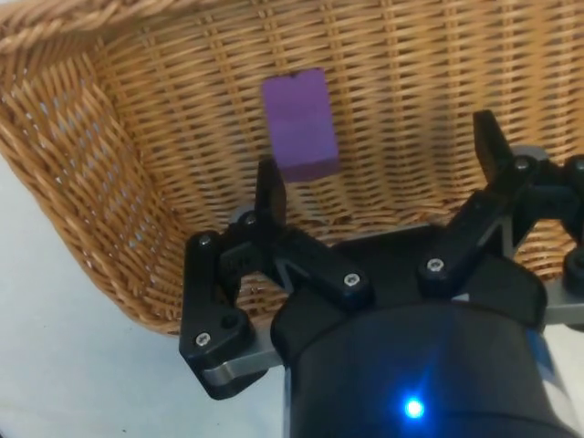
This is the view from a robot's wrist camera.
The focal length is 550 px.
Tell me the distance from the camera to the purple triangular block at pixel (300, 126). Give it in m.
0.26
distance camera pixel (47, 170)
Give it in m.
0.25
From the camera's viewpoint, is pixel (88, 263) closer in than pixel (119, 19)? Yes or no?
No
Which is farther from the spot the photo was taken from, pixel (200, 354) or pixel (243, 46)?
pixel (243, 46)
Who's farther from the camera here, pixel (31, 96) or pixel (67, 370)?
pixel (67, 370)
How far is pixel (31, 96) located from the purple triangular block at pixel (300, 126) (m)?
0.12
